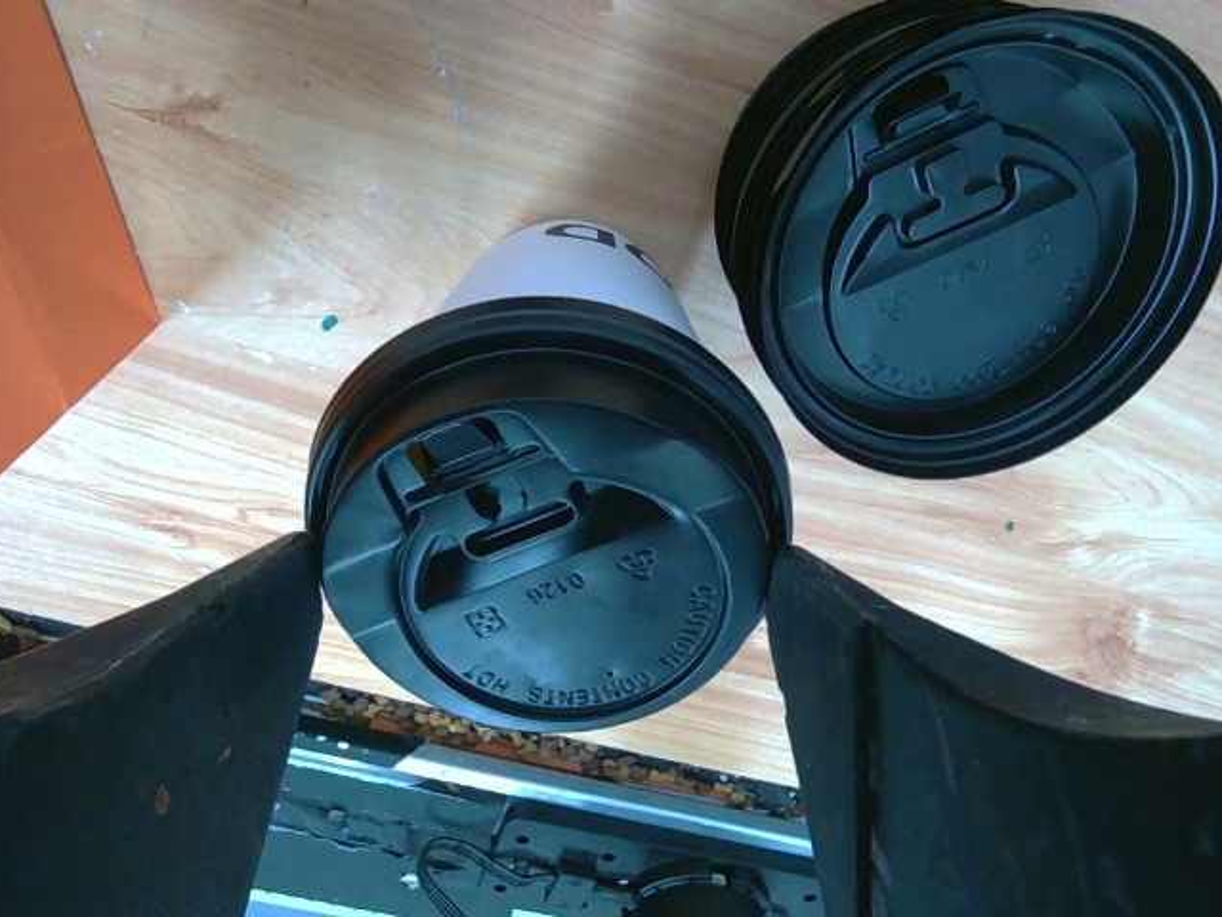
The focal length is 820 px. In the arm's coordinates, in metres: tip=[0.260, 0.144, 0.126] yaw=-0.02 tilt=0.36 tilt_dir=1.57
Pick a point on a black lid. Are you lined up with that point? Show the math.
Black lid: at (550, 497)
Where the gripper would land: (541, 553)
Offset right in the picture ≈ 0.003 m
Offset up in the picture ≈ 0.017 m
Picture right, in the arm's axes = (cos(yaw), sin(yaw)) = (cos(-0.02), sin(-0.02)) = (1.000, -0.020)
Picture up, in the arm's axes = (-sin(yaw), cos(yaw)) = (0.020, 1.000)
Move = offset right × picture right + offset up × picture up = 0.003 × (1.000, -0.020) + 0.017 × (0.020, 1.000) = (0.003, 0.017) m
Goal = tip + move = (0.260, 0.144) + (0.003, 0.017) = (0.263, 0.161) m
Length of the move = √(0.003² + 0.017²) = 0.017 m
Lined up (within 0.02 m)? 0.017 < 0.02, so yes
